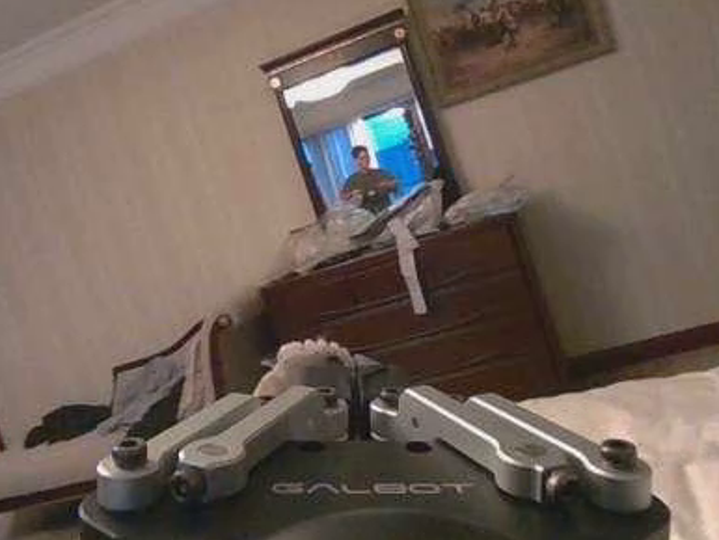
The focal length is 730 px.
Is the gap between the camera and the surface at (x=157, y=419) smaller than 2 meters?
No
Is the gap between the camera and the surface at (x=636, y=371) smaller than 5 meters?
Yes
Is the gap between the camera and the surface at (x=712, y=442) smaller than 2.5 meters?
Yes
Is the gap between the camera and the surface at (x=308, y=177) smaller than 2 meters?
No
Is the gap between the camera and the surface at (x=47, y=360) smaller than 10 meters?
Yes
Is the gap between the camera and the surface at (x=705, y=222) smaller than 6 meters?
Yes
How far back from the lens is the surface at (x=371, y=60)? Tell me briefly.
Close to 3.48 meters.
